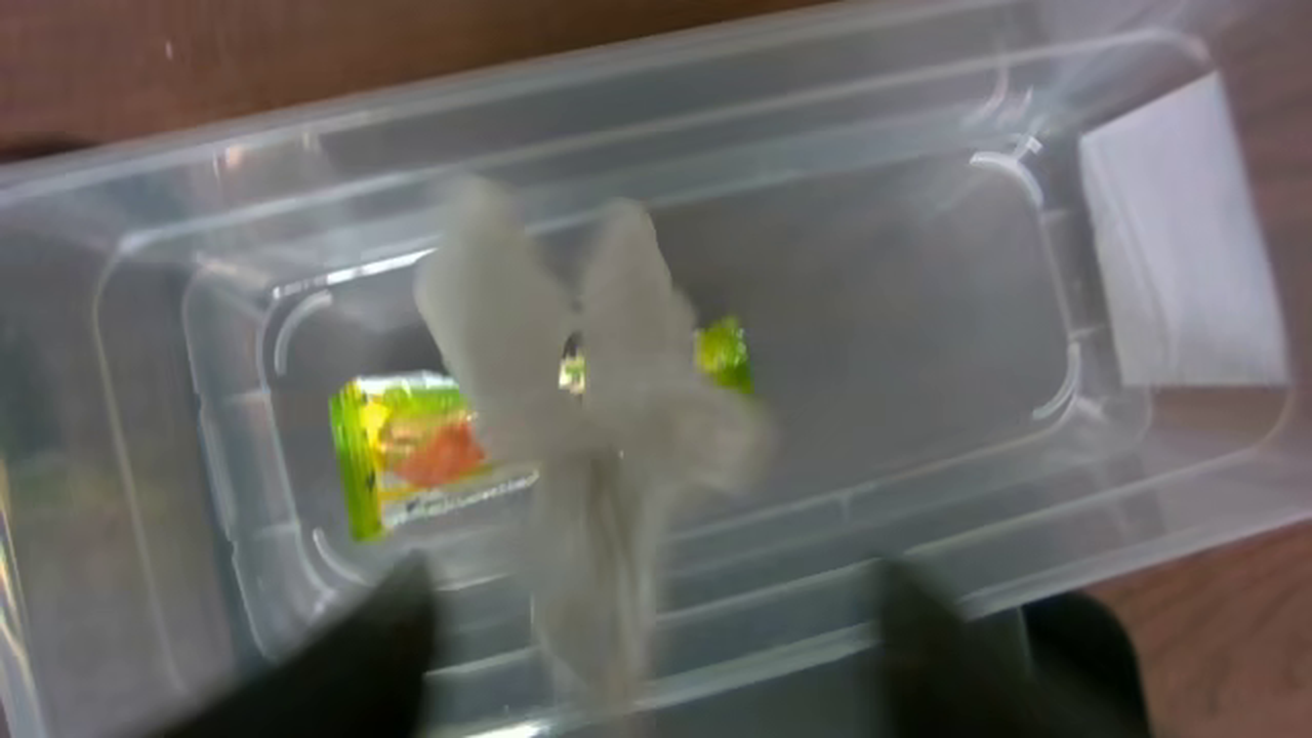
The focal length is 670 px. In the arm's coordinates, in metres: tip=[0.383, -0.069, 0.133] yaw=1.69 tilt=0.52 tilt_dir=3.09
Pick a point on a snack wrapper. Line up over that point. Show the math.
Snack wrapper: pixel (411, 452)
Going straight down, the gripper lands at: (612, 498)
Offset right in the picture ≈ -0.061 m
Offset up in the picture ≈ 0.017 m
Picture right, in the arm's axes = (cos(yaw), sin(yaw)) = (cos(1.69), sin(1.69)) = (-0.119, 0.993)
Picture up, in the arm's axes = (-sin(yaw), cos(yaw)) = (-0.993, -0.119)
Move = offset right · picture right + offset up · picture up = -0.061 · (-0.119, 0.993) + 0.017 · (-0.993, -0.119) = (-0.010, -0.063) m
New position = tip + move = (0.383, -0.069) + (-0.010, -0.063) = (0.373, -0.132) m
Length of the move = √((-0.010)² + (-0.063)²) = 0.064 m
Lined up before moving (within 0.02 m)? 0.064 ≥ 0.02, so no
